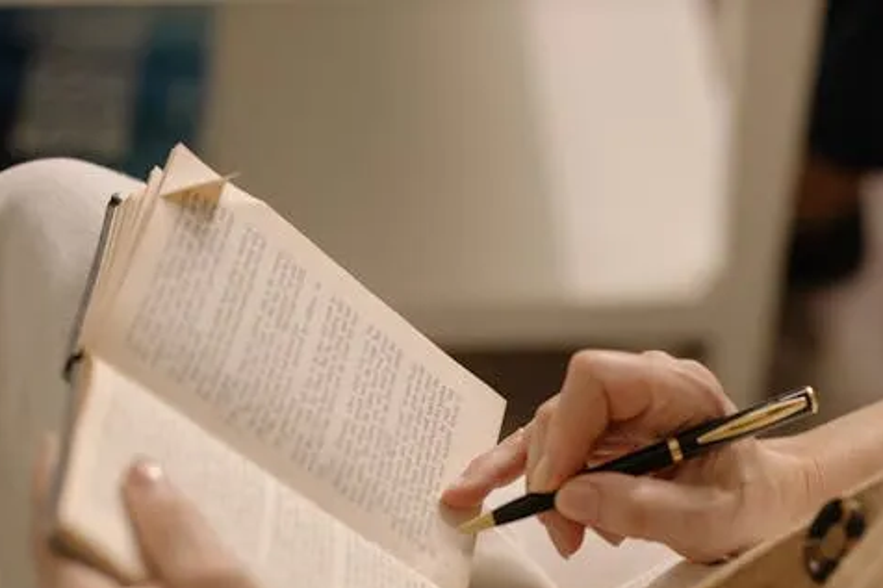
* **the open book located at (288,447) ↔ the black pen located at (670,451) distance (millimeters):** 146
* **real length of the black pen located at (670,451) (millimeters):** 135
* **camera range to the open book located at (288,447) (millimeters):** 785
